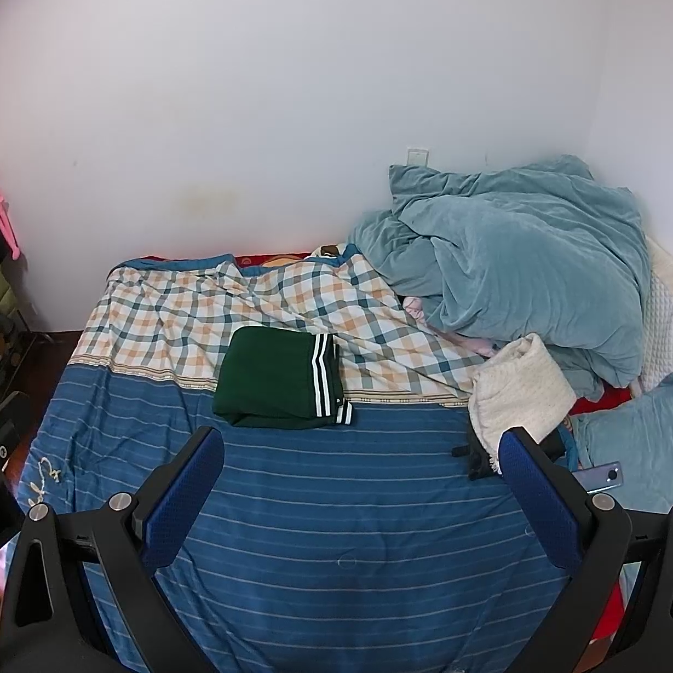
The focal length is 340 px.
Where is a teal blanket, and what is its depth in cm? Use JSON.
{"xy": [541, 248], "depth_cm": 89.1}
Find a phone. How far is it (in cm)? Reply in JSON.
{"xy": [598, 478], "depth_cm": 78.0}
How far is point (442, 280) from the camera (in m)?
1.12
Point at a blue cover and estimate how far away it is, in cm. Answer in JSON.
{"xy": [337, 548], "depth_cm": 68.0}
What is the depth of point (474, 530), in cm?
71.3
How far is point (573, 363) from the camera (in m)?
1.00
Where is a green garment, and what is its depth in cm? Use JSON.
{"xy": [279, 377], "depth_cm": 97.9}
